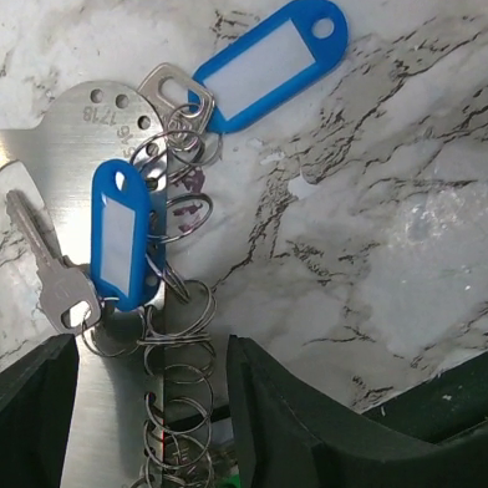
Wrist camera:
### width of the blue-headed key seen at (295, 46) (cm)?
That'd be about 2.3 cm.

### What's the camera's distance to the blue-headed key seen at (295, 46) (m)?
Roughly 0.139 m from the viewpoint.

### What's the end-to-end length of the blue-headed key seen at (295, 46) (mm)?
Looks like 42 mm.

